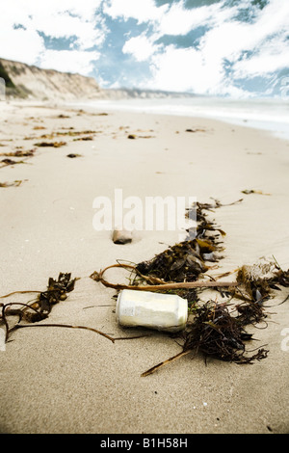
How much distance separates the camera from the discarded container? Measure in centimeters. About 46.9 centimetres
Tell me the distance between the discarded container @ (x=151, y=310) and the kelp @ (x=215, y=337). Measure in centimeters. About 10.6 centimetres
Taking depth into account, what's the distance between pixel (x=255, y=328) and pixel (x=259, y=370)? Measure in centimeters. About 7.8 centimetres
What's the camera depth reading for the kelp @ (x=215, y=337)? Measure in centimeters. About 45.8 centimetres
